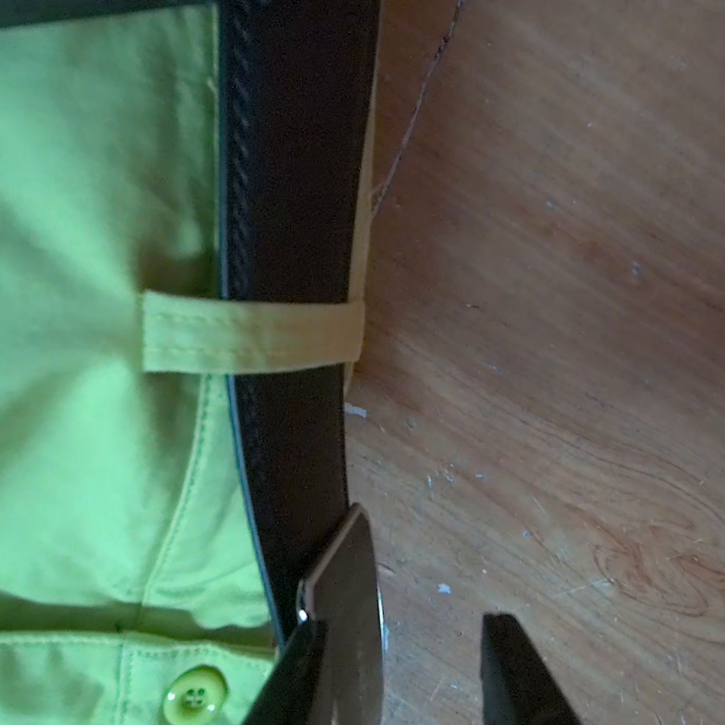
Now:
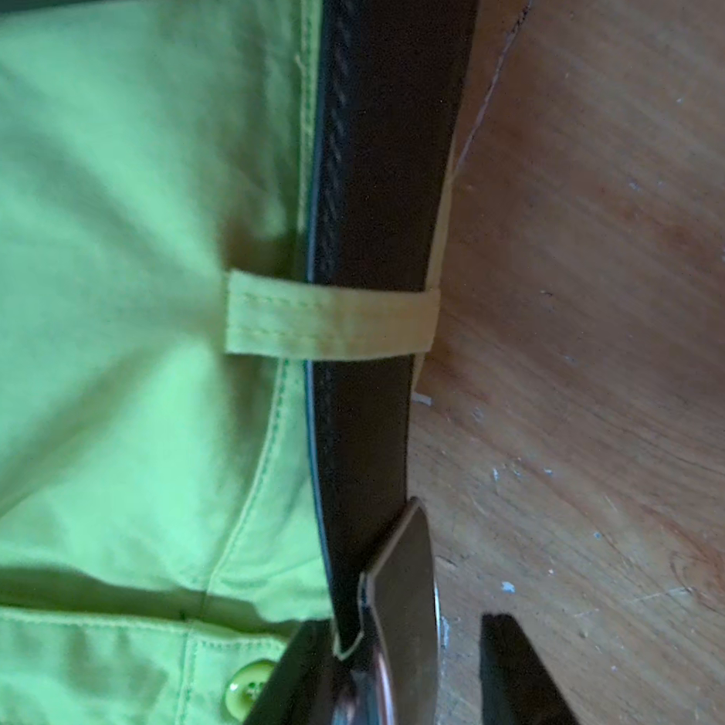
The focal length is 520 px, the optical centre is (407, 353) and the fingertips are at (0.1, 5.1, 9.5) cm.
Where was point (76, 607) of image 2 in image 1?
[4, 626]
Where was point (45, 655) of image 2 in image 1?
out of view
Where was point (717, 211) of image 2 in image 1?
[626, 227]
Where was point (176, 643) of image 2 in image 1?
[111, 655]
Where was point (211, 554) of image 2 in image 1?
[143, 566]
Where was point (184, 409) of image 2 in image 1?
[105, 426]
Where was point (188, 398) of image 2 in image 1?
[109, 415]
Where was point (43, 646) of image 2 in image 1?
out of view
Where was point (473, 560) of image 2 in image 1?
[410, 564]
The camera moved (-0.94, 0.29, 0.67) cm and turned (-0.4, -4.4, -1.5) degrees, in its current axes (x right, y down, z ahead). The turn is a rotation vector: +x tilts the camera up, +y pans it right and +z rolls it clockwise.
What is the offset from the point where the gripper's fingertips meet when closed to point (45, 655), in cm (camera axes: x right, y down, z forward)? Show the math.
Same point in image 1: out of view, so can't triangulate
Depth ≈ 12.6 cm
Right of the camera ≈ -8.8 cm
Down from the camera ≈ 6.8 cm
From the fingertips = (right, down, depth) − fingertips = (-8.8, 6.8, 12.6) − (0.1, 5.1, 9.5) = (-8.9, 1.7, 3.1) cm
If I closed now, would that point be between the fingertips? no
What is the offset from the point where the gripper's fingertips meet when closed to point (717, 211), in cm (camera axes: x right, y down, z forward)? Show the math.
Same point in image 1: (626, 227)
Lens distortion: small
With the camera's turn undone = (626, 227) rotated by (0.4, 4.4, 1.5) degrees = (679, 225)
Disparity in x = 679 − 717 = -38 px
Pixels from centre = 679 − 407 = 272 px
Depth = (focal length × move right − pixels from centre × move ahead) / disparity = (520 × (-0.94) − 272 × 0.67) / (-38) = (-488.8 − 182.24) / (-38) = -671.04 / (-38) = 17.7 cm
Right of the camera ≈ 10.6 cm
Down from the camera ≈ -4.5 cm
From the fingertips = (right, down, depth) − fingertips = (10.6, -4.5, 17.7) − (0.1, 5.1, 9.5) = (10.5, -9.6, 8.2) cm
If I closed now, would that point be between the fingertips? no
